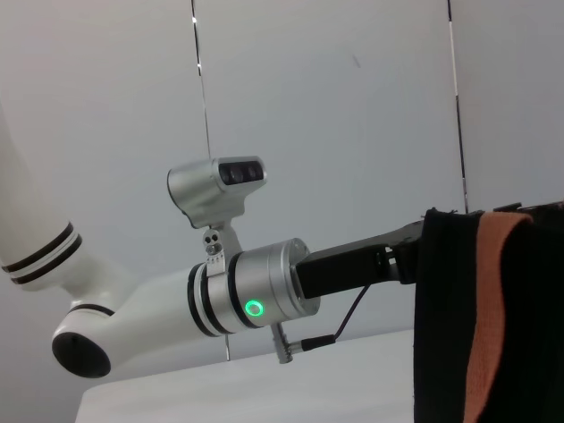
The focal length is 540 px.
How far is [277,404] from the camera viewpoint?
60.6cm

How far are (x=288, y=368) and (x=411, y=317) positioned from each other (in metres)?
0.255

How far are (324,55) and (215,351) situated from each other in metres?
0.477

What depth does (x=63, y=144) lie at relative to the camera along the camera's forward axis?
765 mm

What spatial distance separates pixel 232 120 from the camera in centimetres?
81.0

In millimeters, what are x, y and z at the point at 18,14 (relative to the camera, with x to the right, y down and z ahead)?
(-359, -268, 746)

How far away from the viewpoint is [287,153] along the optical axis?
2.720 feet

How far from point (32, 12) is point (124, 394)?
0.526 meters

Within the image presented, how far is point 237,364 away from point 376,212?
318mm

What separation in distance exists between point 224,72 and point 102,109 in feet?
0.600

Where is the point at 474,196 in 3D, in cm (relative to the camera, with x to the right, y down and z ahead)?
(31.0, -2.5, 87.7)

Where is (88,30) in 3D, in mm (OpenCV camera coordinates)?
(-271, -252, 766)

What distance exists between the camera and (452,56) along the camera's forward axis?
0.876m

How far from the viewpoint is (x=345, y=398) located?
1.985 ft

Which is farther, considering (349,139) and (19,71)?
(349,139)

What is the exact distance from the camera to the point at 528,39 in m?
0.728

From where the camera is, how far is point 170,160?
795 mm

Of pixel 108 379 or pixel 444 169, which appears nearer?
pixel 108 379

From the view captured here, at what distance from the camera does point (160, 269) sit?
798 mm

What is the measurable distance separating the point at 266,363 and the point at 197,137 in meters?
0.342

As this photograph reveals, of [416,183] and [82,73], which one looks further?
[416,183]
